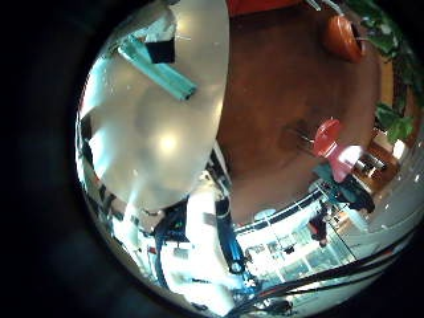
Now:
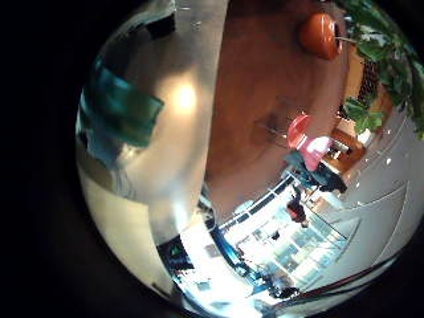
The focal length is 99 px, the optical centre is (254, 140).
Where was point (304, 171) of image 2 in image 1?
[333, 185]
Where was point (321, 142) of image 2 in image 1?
[352, 153]
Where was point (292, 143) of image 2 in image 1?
[320, 151]
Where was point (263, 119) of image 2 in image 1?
[293, 125]
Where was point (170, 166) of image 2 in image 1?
[195, 115]
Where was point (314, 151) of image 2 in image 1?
[344, 162]
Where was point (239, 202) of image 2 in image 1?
[260, 208]
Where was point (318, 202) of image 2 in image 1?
[344, 223]
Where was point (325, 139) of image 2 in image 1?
[356, 150]
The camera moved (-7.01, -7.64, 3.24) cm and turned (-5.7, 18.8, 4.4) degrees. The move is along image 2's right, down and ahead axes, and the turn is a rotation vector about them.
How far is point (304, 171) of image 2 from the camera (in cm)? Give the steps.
In image 1: (333, 185)
Lens distortion: too large to triangulate
Estimated depth ≈ 214.5 cm
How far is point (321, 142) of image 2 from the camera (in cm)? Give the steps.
In image 1: (352, 153)
Lens distortion: too large to triangulate
Estimated depth ≈ 111.6 cm
